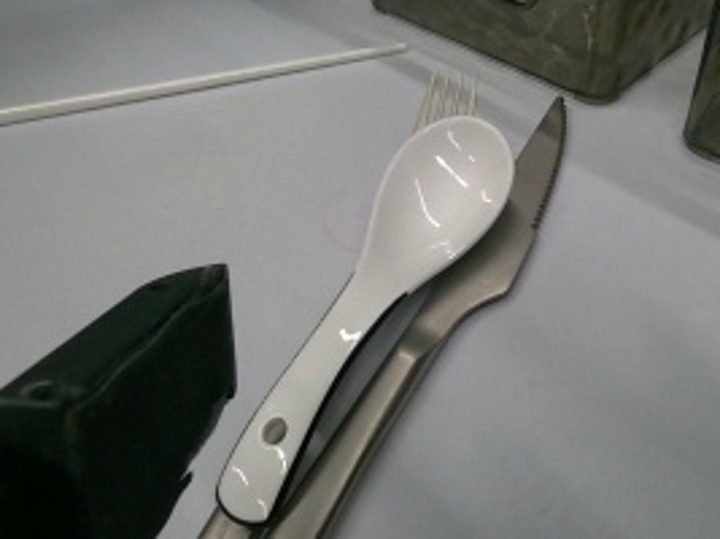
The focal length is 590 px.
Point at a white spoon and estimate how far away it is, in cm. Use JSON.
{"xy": [443, 189], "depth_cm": 18.7}
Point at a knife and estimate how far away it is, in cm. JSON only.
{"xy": [308, 510], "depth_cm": 13.9}
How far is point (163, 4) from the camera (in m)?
0.342
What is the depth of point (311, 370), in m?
0.145
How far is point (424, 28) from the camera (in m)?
0.286
